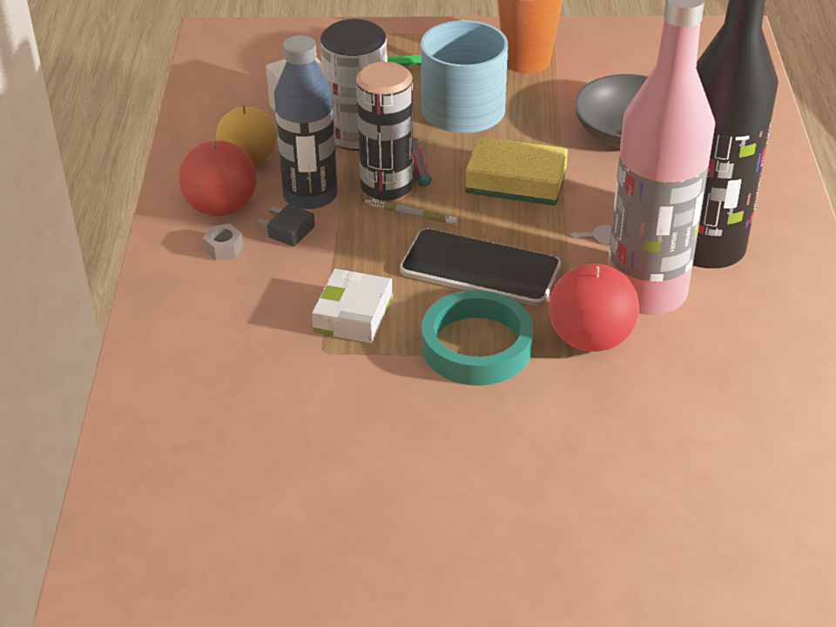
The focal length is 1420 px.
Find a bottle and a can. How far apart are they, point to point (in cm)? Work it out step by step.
Bottle: pixel (305, 128), depth ~ 134.7 cm
Can: pixel (385, 131), depth ~ 135.7 cm
Offset across the image ~ 7.6 cm
Depth offset = 135.7 - 134.7 = 1.0 cm
Straight-line distance = sqrt(offset across the image**2 + depth offset**2) = sqrt(7.6**2 + 1.0**2) = 7.7 cm
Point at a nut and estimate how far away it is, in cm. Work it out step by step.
Location: (223, 242)
Edge pixels: (203, 245), (241, 239)
Size in pixels = sqrt((241 - 203)**2 + (245 - 239)**2) = 38 px
Physical size ~ 3.6 cm
Depth = focal length * physical size / size in pixels = 1420 * 3.6 / 38 = 134.5 cm
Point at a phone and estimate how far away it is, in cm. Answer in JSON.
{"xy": [481, 266], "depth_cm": 133.1}
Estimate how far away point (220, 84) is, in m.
1.580
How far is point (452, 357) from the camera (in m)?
1.218
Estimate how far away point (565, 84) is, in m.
1.575
